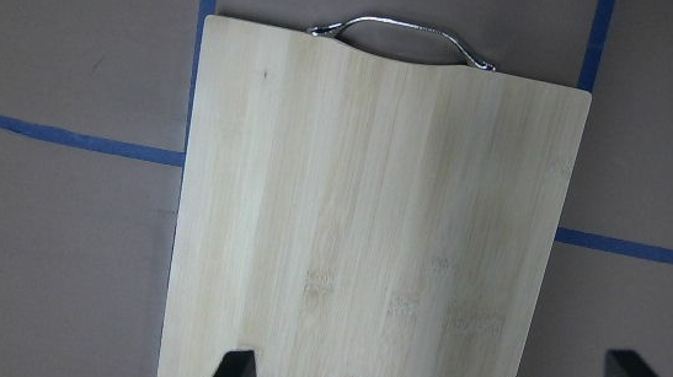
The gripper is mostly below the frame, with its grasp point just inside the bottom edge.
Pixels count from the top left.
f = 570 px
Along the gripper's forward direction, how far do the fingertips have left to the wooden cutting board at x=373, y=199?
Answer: About 0.206 m along the axis.
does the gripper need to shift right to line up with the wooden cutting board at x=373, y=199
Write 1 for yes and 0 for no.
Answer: 0
